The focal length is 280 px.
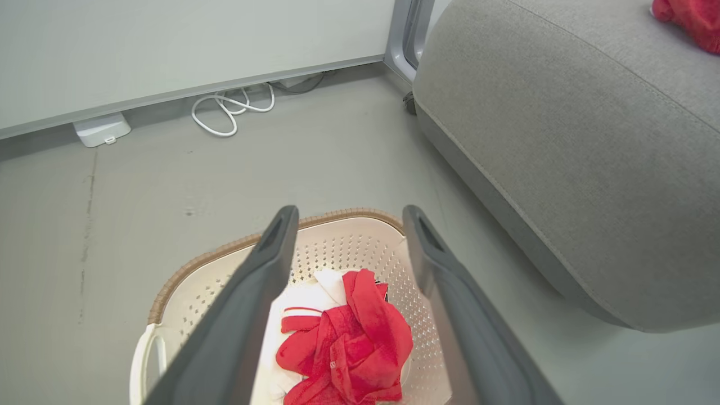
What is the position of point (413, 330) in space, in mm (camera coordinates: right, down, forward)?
(67, 171, 344)

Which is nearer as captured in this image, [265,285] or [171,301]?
[265,285]

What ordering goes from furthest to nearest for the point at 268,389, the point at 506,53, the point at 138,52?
the point at 138,52, the point at 506,53, the point at 268,389

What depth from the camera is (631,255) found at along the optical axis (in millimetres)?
291

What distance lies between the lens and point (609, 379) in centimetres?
39.9

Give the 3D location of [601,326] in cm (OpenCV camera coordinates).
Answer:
(40.3, 22.2, 44.3)

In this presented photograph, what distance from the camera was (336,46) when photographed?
26.43 inches

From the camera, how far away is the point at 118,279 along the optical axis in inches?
16.18

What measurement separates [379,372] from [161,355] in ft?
0.698

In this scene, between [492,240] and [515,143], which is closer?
[515,143]

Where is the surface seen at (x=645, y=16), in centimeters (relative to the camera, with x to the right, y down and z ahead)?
(35.0, -21.9, 31.3)

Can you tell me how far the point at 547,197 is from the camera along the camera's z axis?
0.365m

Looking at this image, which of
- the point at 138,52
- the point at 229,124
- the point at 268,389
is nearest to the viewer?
the point at 268,389

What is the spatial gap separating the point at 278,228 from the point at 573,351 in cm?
54.4

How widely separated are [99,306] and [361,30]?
2.446ft

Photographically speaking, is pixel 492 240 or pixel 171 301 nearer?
pixel 171 301

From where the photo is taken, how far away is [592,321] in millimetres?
447

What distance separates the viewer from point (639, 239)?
28.0cm

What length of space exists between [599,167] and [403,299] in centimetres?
27.5

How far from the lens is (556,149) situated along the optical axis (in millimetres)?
339

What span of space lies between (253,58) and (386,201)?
42.8 centimetres

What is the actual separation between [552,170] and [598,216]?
0.074m

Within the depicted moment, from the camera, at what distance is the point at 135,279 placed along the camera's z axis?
41.5 cm
